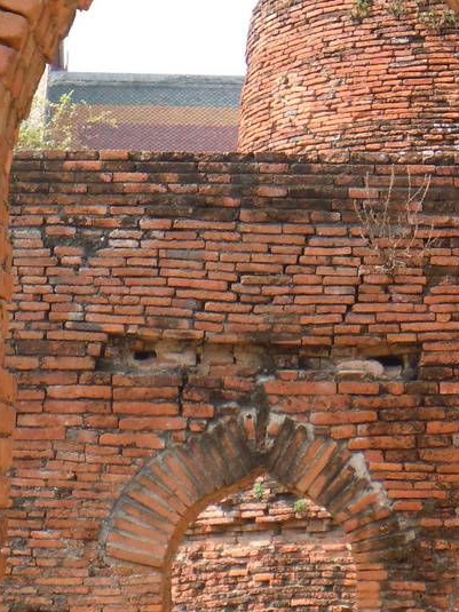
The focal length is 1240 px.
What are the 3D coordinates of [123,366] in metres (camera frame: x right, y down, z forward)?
(-0.70, 0.40, 8.18)

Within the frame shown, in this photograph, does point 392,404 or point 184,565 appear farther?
point 184,565

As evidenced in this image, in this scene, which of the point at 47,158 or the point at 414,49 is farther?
the point at 414,49

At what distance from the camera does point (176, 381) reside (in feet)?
26.6

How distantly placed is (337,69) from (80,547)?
18.3ft

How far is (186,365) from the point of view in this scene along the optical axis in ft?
26.9

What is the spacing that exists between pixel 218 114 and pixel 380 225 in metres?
21.1

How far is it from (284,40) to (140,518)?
593 centimetres

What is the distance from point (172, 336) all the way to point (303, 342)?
2.81 ft

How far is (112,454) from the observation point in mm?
7990

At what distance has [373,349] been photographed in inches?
321

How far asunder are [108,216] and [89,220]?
4.8 inches

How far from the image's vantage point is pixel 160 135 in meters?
28.4

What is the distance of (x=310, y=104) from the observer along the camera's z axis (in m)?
11.7

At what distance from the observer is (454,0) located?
382cm

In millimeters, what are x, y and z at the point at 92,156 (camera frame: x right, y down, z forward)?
(-907, -991, 8342)

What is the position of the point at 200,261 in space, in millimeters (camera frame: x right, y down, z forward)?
(-186, -290, 8162)

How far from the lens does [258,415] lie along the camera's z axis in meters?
8.05

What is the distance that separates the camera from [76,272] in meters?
8.19

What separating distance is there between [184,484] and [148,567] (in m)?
0.57

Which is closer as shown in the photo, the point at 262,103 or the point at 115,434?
the point at 115,434
